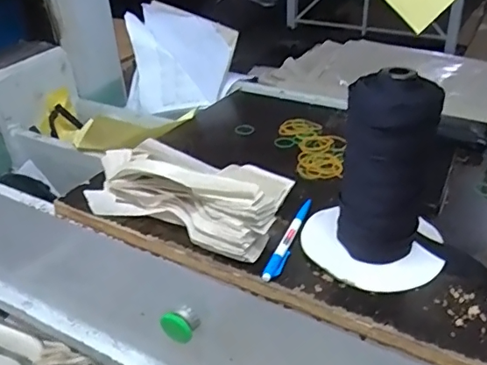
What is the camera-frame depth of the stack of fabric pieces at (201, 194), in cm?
55.6
